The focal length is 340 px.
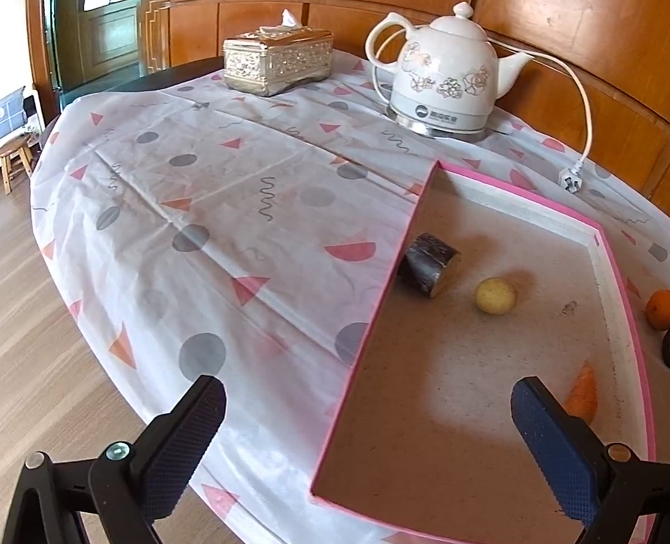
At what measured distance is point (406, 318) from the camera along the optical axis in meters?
0.209

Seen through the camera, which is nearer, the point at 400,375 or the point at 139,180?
the point at 400,375

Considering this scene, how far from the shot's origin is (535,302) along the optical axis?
22.7 cm

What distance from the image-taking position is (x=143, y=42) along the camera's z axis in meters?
1.831

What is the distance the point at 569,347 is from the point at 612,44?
46.9cm

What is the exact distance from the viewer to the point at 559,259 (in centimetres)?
26.6

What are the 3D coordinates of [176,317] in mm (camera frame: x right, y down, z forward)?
(-102, 29, 201)

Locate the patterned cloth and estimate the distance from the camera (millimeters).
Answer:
[203,223], 262 millimeters

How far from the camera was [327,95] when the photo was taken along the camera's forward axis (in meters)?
0.505

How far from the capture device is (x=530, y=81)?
16.64 inches

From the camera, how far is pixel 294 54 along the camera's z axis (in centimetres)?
48.4

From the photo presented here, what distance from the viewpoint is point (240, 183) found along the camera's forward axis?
0.308 m

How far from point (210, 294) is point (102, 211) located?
168 mm

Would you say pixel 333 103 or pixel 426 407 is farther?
pixel 333 103

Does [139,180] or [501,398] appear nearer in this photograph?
[501,398]

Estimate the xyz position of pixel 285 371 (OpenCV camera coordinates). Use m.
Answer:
(-0.028, 0.054, 0.181)

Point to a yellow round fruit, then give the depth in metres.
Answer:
(496, 296), 0.206 metres

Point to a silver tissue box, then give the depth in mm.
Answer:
(275,59), 463 mm

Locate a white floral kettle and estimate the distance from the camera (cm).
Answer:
(443, 73), 36.7 cm

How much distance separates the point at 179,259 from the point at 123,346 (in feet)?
0.248

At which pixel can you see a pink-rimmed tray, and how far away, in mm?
(519, 354), 195 mm

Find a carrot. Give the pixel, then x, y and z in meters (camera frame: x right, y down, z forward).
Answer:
(582,393), at (0.145, 0.073, 0.155)

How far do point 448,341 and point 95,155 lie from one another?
45.0 cm
